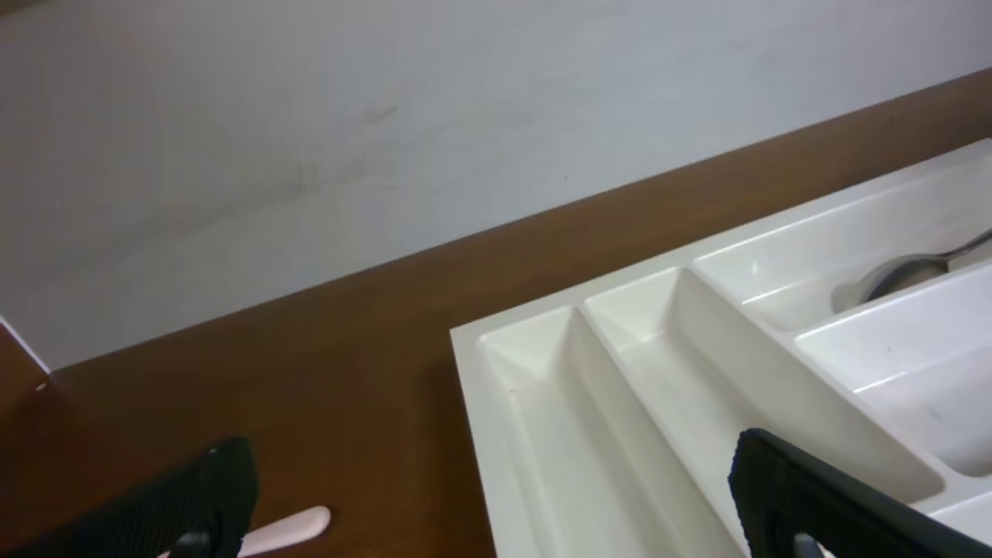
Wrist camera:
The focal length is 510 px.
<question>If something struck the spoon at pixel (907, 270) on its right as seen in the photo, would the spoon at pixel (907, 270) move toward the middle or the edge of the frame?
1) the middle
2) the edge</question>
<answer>1</answer>
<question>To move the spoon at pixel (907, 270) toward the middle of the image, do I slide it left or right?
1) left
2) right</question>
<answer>1</answer>
